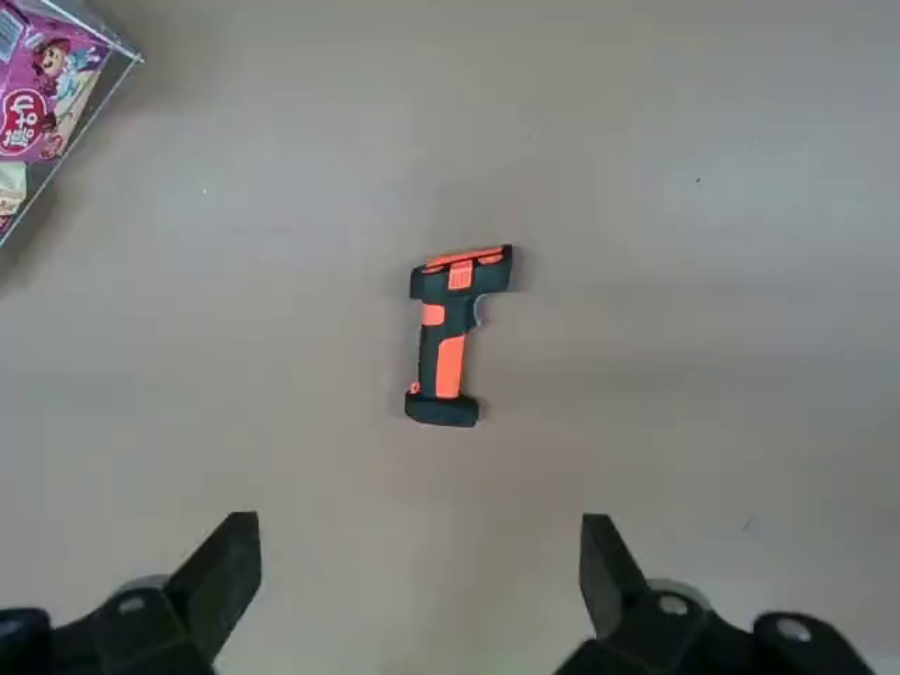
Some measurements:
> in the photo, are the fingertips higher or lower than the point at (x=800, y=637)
Higher
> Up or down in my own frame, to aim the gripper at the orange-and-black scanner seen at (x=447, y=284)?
Up
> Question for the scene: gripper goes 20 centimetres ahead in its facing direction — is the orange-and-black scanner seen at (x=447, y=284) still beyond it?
Yep
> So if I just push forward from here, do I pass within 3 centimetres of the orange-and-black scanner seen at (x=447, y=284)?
Nope
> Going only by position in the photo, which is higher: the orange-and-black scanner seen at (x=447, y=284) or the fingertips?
The orange-and-black scanner seen at (x=447, y=284)
